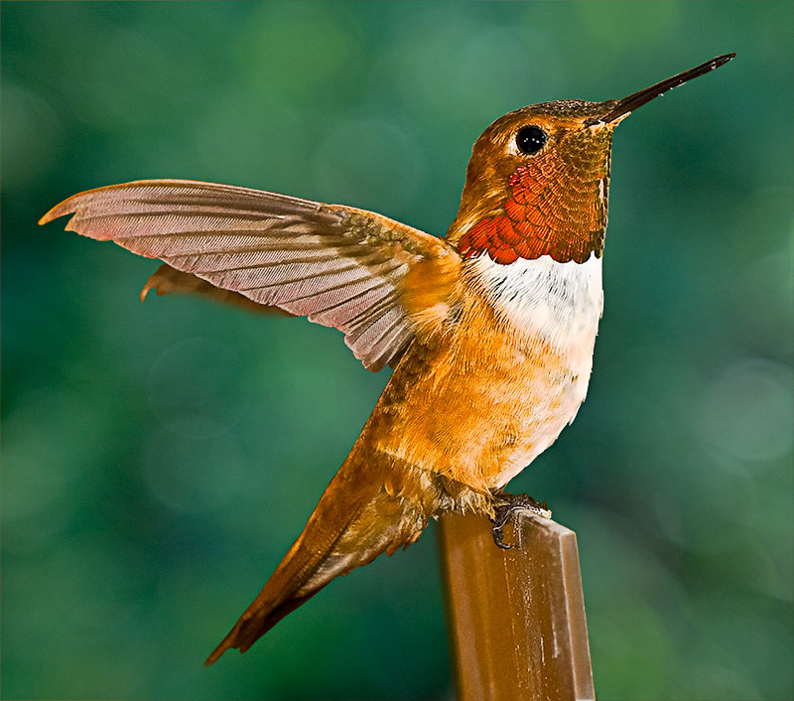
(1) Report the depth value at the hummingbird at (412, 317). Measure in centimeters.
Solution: Around 13.7 centimeters.
